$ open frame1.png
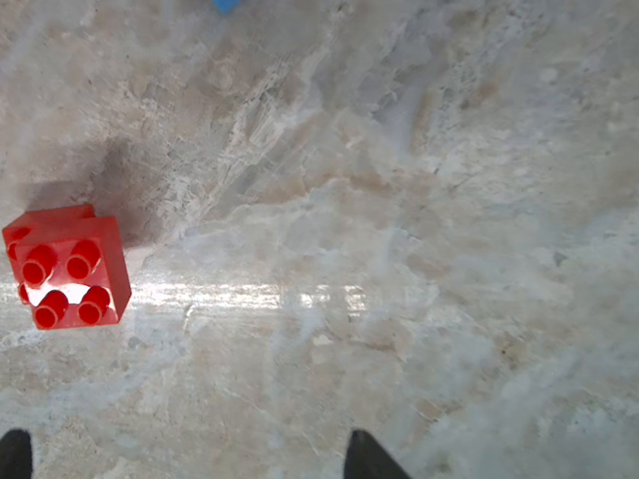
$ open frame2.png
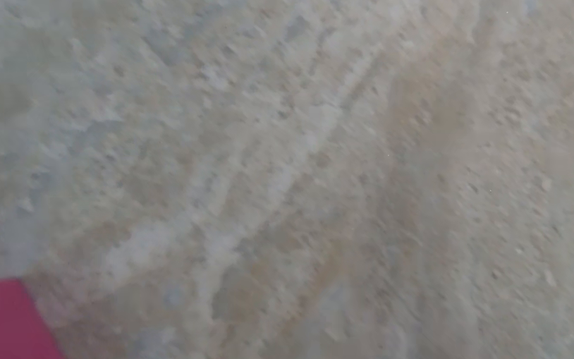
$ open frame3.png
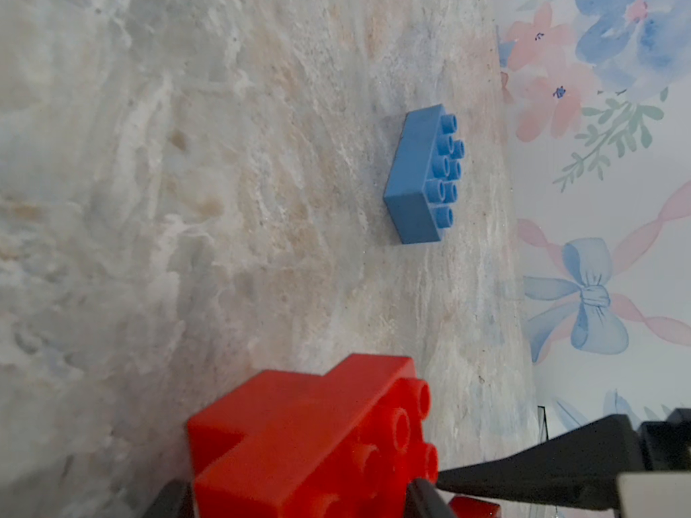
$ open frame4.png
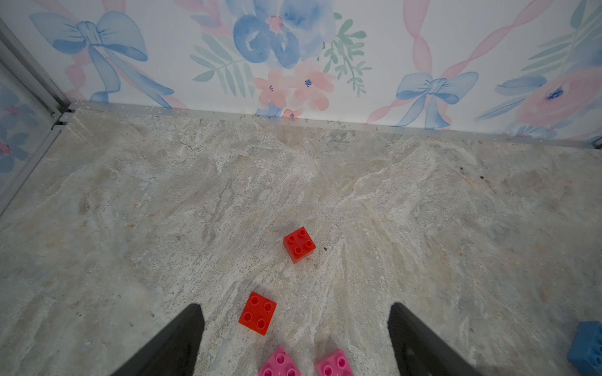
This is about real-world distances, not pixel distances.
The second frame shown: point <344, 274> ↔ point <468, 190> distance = 32 millimeters
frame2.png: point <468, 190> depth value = 97 millimeters
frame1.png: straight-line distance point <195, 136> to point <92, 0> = 59 millimeters
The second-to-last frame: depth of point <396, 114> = 234 millimeters
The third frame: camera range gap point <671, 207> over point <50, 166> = 450 millimeters
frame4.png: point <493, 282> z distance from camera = 295 millimeters
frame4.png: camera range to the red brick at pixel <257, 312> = 228 millimeters
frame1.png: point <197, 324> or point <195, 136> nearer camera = Point <195, 136>
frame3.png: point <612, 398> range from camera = 613 millimeters
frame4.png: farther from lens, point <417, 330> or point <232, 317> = Point <232, 317>
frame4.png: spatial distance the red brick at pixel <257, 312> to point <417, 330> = 192 millimeters
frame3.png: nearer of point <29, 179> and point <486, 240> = Point <29, 179>
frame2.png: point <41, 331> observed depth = 112 millimeters
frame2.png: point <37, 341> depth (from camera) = 109 millimeters
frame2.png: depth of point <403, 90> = 102 millimeters
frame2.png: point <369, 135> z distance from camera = 103 millimeters
